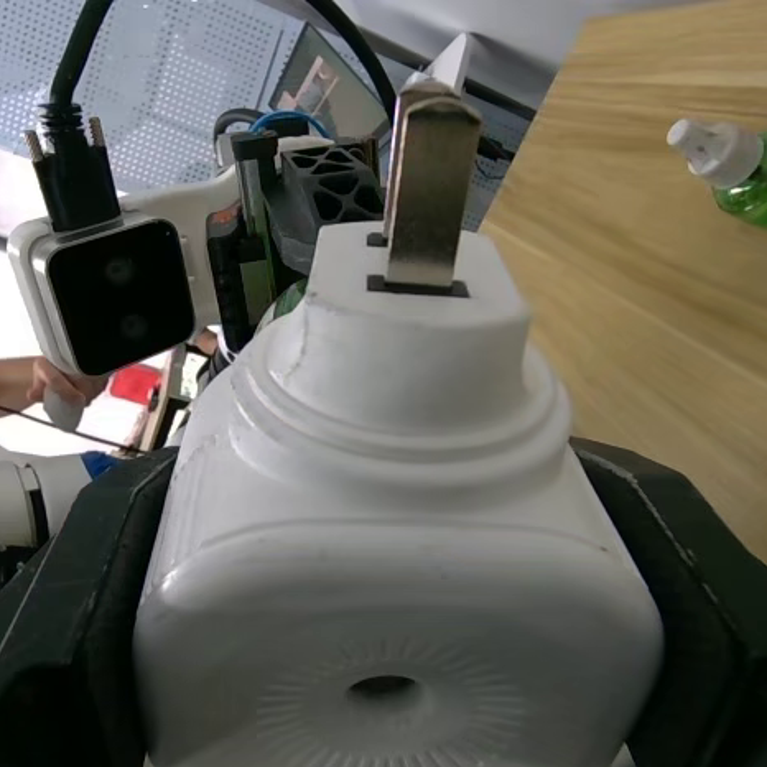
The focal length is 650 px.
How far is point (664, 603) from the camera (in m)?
0.067
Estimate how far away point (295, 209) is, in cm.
17.5
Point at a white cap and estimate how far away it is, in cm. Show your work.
Position in the image: (725, 152)
Edge pixels: (676, 123), (753, 171)
Size in pixels = sqrt((753 - 676)^2 + (171 - 123)^2) = 91 px
True size ≈ 4.6 cm
Distance from the camera = focal length * true size / size in pixels = 650 * 4.6 / 91 = 32.9 cm
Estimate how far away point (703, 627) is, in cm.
6.1
